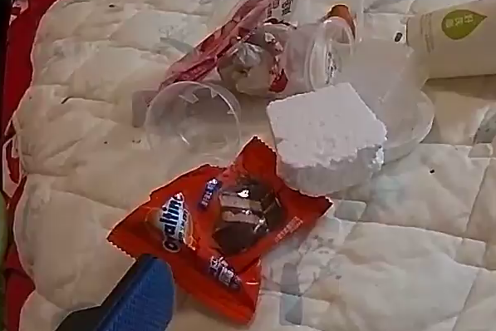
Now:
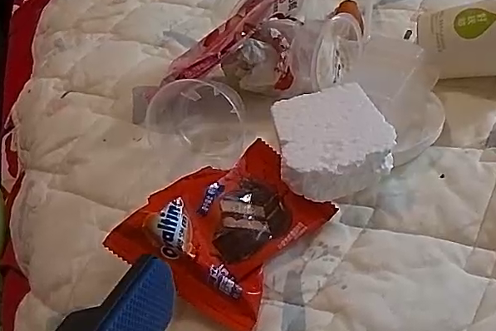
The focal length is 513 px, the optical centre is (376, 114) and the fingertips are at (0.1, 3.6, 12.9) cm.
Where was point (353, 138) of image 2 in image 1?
[345, 135]
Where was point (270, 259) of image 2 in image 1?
[267, 252]
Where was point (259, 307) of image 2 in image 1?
[257, 297]
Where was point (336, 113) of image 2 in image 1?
[329, 112]
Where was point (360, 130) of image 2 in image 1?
[352, 128]
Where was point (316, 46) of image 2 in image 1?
[309, 48]
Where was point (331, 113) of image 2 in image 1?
[324, 112]
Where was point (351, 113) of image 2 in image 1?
[343, 111]
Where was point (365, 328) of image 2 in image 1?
[360, 316]
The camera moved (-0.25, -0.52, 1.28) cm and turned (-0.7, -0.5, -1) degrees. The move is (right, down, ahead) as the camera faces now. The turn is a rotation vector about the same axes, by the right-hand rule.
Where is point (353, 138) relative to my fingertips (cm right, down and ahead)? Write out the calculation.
Same point in image 1: (345, 135)
Lens distortion: small
Corrected for the turn = (345, 135) rotated by (0.7, 0.5, 1) degrees = (349, 128)
Shift in y = 128 − 138 = -10 px
Pixels from centre = 128 − 114 = 14 px
Depth = (focal length × move down − pixels from centre × move ahead) / shift = (513 × (-0.52) − 14 × 1.28) / (-10) = (-266.76 − 17.92) / (-10) = -284.68 / (-10) = 28.5 cm
Right of the camera = (x − centre x) × depth / focal length = (353 − 376) × 28.5 / 513 = -1.3 cm
Down from the camera = (y − centre y) × depth / focal length = (138 − 114) × 28.5 / 513 = 1.3 cm
From the fingertips = (right, down, depth) − fingertips = (-1.3, 1.3, 28.5) − (0.1, 3.6, 12.9) = (-1.4, -2.3, 15.6) cm
Would the fingertips close on that exact spot? no
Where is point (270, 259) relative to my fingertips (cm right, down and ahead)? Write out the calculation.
Same point in image 1: (267, 252)
Lens distortion: small
Corrected for the turn = (267, 252) rotated by (0.7, 0.5, 1) degrees = (270, 243)
Shift in y = 243 − 259 = -16 px
Pixels from centre = 243 − 114 = 129 px
Depth = (focal length × move down − pixels from centre × move ahead) / shift = (513 × (-0.52) − 129 × 1.28) / (-16) = (-266.76 − 165.12) / (-16) = -431.88 / (-16) = 27.0 cm
Right of the camera ≈ -5.9 cm
Down from the camera ≈ 8.0 cm
From the fingertips = (right, down, depth) − fingertips = (-5.9, 8.0, 27.0) − (0.1, 3.6, 12.9) = (-6.0, 4.4, 14.1) cm
Would the fingertips close on that exact spot? no
